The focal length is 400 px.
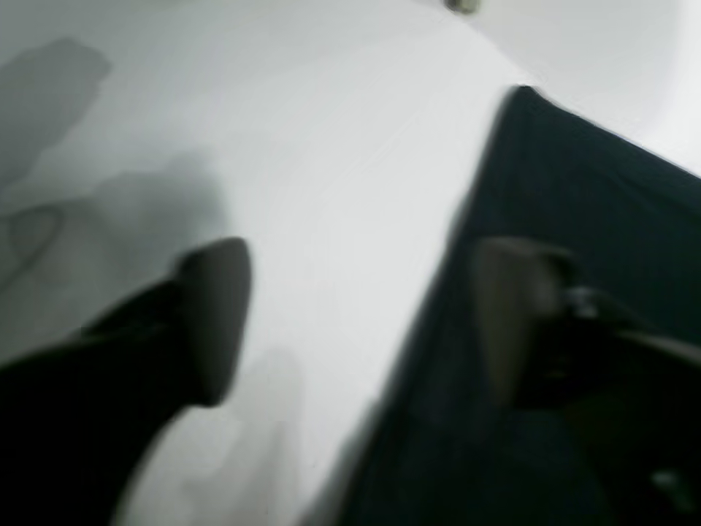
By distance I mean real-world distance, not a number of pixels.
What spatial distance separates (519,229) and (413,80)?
0.141 meters

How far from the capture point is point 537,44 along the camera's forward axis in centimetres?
33.6

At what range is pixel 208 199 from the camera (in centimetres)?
25.1

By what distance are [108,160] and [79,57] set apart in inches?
3.51

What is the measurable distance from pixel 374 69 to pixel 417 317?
0.194 metres

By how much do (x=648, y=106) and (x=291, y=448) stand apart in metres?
0.378

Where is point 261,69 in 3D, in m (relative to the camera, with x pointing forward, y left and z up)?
(0.292, 0.064, 0.141)

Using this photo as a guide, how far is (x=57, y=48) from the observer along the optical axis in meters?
0.282

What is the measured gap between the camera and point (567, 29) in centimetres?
34.7

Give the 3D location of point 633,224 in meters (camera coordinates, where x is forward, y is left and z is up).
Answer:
(0.271, -0.201, 0.027)

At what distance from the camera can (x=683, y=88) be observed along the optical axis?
0.328 metres

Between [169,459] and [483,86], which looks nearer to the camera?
[169,459]

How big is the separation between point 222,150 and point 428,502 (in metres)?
0.242

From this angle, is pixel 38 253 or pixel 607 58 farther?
pixel 607 58

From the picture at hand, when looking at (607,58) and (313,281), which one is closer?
(313,281)

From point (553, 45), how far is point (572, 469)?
1.093 feet

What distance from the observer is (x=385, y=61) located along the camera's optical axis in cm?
31.0

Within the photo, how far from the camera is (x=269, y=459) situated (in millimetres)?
212

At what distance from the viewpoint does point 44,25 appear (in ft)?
0.949

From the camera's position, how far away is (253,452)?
21.2 cm

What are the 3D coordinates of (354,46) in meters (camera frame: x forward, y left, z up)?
(0.314, -0.004, 0.171)
